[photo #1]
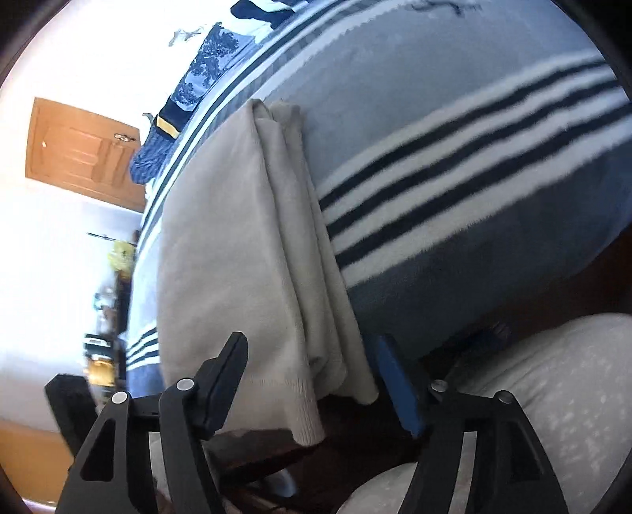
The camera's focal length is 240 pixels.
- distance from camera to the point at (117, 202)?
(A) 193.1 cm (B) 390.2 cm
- (A)
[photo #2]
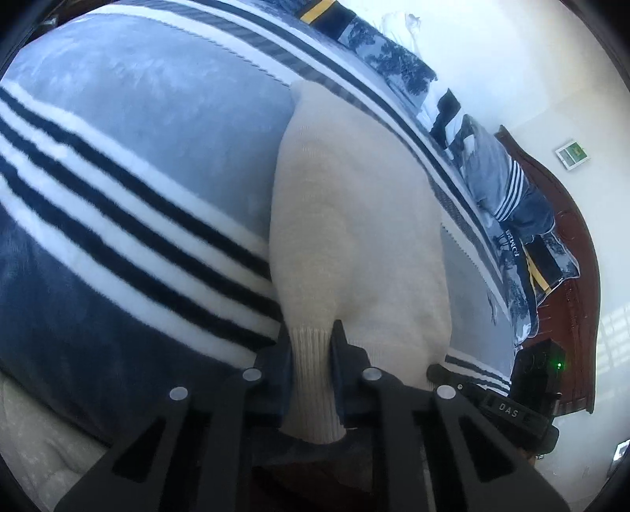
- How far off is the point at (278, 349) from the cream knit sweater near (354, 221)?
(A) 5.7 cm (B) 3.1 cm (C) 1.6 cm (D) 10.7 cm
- (D)
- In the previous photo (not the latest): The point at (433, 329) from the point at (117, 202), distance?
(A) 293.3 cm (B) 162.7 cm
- (A)
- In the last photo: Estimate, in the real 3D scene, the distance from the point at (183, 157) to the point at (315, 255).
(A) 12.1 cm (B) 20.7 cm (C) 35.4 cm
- (A)
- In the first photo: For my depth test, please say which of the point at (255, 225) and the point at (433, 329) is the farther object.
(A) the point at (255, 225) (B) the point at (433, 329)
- (A)
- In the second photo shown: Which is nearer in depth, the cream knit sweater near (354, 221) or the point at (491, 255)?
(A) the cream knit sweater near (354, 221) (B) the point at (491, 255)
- (A)
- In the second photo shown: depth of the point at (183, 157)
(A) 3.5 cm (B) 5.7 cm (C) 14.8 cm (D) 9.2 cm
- (C)
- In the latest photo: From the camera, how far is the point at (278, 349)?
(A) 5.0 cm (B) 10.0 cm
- (B)
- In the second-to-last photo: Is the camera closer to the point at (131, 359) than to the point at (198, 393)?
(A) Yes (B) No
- (B)
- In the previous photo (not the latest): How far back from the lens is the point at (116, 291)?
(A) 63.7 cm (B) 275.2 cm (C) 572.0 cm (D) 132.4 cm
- (D)
